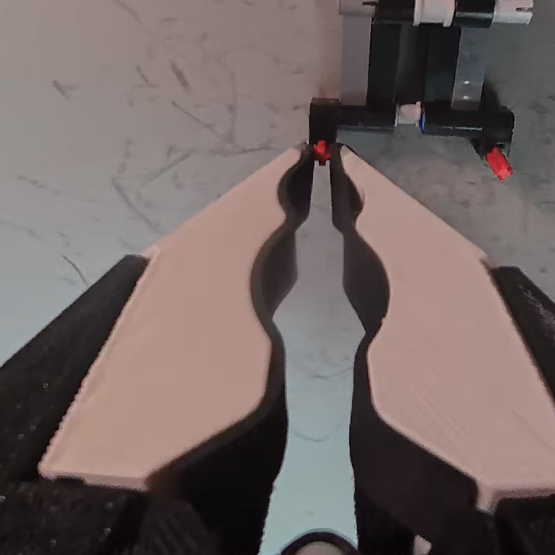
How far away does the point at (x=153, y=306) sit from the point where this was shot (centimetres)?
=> 9.0 centimetres
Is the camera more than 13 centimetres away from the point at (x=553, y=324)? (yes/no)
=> No
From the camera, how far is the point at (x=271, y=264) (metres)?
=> 0.102 metres
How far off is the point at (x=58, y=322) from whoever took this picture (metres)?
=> 0.088 metres
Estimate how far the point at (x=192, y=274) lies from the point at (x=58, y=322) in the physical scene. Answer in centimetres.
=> 2.1 centimetres
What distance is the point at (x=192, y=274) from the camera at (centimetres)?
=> 9.5 centimetres
